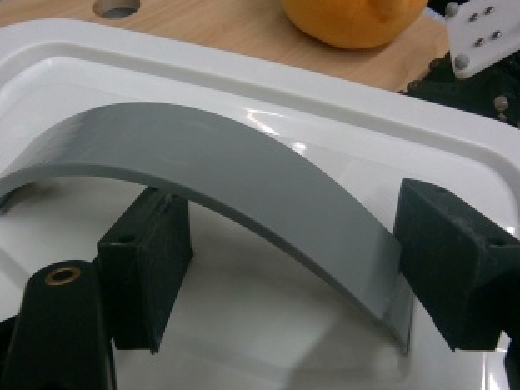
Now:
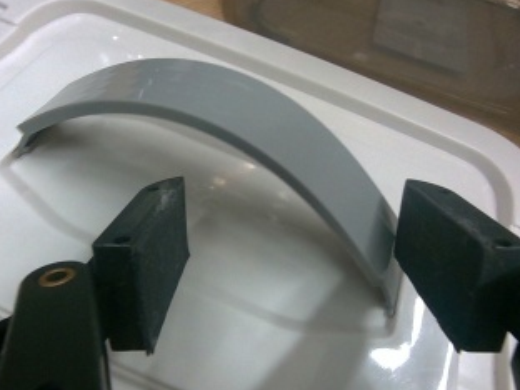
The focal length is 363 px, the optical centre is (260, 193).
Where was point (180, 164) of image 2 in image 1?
out of view
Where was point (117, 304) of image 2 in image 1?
on the gripper
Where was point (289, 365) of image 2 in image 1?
out of view
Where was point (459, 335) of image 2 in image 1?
on the gripper
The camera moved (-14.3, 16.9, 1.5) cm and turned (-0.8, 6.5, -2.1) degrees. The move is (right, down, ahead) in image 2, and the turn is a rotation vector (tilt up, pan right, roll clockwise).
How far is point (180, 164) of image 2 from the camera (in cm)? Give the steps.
Same point in image 1: out of view, so can't triangulate
Depth by eye ≈ 11.9 cm
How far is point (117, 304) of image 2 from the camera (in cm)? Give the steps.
Same point in image 1: it moves with the camera, so can't triangulate
Depth by eye ≈ 6.5 cm
